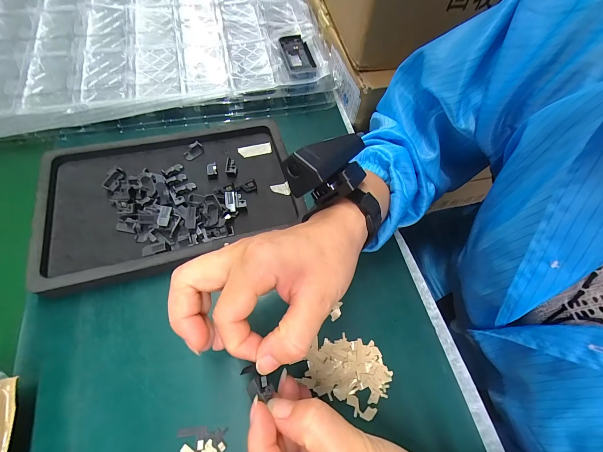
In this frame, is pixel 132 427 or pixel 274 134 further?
pixel 274 134

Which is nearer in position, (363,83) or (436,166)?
(436,166)

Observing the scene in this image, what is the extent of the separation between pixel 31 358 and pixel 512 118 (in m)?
0.42

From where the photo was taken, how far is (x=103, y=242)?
26.6cm

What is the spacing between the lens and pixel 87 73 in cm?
32.5

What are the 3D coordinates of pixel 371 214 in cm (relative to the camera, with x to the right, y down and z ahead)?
(5.3, -0.9, 21.2)

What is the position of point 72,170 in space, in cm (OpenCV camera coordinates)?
(-23.7, -5.8, 29.2)

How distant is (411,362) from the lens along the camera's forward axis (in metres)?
0.25

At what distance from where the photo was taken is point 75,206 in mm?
278

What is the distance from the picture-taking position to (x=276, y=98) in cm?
35.9

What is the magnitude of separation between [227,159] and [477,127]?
0.800 feet

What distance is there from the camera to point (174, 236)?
27.1cm

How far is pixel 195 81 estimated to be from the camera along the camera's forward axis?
1.125 ft

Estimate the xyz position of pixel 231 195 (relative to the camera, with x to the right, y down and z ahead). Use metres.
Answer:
(-0.073, -0.032, 0.292)

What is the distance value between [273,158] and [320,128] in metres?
0.12

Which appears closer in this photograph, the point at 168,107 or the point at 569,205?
the point at 569,205

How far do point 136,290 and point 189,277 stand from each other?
0.13 m

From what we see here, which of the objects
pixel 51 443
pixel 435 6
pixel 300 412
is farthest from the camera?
pixel 435 6

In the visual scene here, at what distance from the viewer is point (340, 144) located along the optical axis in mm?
216

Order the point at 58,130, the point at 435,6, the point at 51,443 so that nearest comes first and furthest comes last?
1. the point at 51,443
2. the point at 435,6
3. the point at 58,130

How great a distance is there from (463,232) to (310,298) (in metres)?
0.37

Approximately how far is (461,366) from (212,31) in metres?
0.48

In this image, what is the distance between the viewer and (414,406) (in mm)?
232
